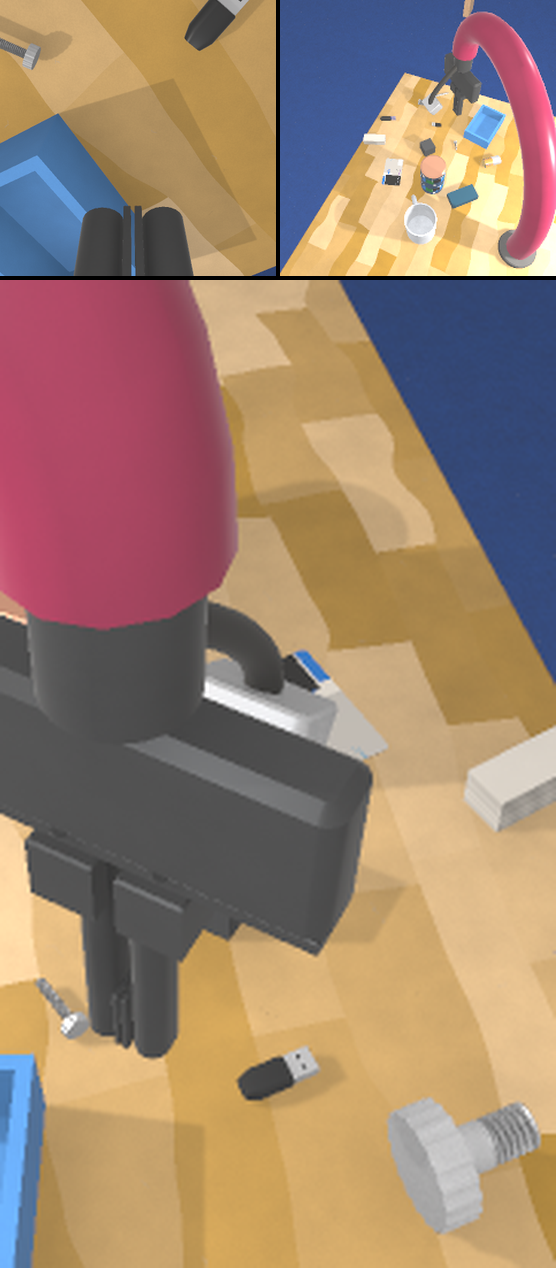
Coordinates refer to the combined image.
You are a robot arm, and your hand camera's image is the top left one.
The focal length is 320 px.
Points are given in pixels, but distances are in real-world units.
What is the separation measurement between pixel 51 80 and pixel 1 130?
46 millimetres

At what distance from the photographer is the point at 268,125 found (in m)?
0.18

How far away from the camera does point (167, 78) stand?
16.4cm

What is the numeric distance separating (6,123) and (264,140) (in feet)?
0.49

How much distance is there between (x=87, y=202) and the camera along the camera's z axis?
167mm

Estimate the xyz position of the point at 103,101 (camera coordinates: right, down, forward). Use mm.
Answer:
(-19, -20, 172)

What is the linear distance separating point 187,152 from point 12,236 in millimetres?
129

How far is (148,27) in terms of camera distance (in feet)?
0.49

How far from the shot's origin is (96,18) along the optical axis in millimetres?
149

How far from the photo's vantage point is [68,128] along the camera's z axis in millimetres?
181

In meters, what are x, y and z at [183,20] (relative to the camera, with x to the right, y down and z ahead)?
(0.021, -0.055, 0.149)

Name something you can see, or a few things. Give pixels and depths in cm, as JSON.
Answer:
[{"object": "bolt", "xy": [1, 42], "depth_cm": 14.9}, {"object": "tray", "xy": [25, 205], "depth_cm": 21.2}, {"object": "plug", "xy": [212, 21], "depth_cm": 14.0}]

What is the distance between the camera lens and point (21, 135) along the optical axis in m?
0.18

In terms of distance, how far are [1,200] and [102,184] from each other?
0.07 m

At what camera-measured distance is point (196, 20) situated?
0.14 m
